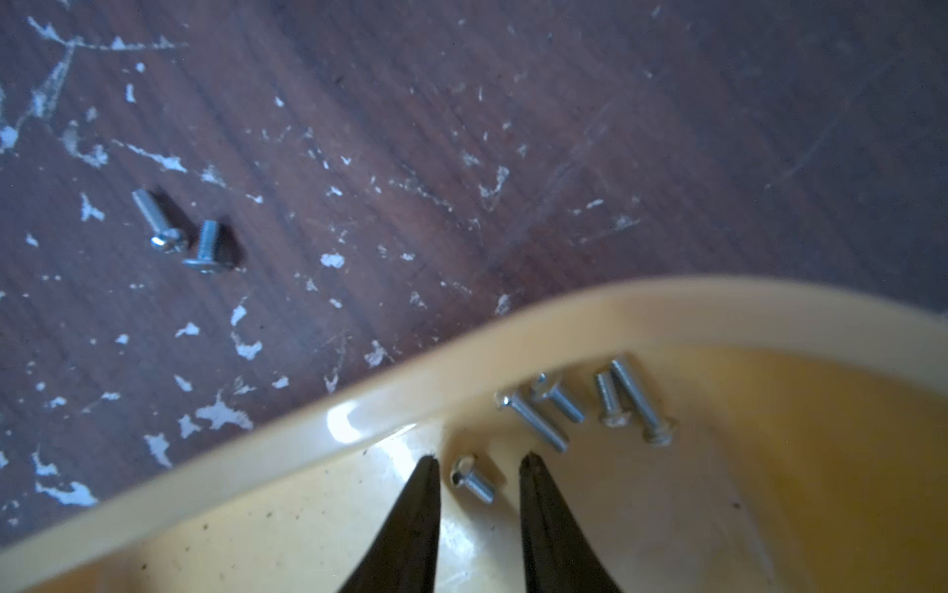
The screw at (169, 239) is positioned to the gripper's left.
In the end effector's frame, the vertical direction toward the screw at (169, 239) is up.
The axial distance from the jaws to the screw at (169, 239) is 1.5 inches.
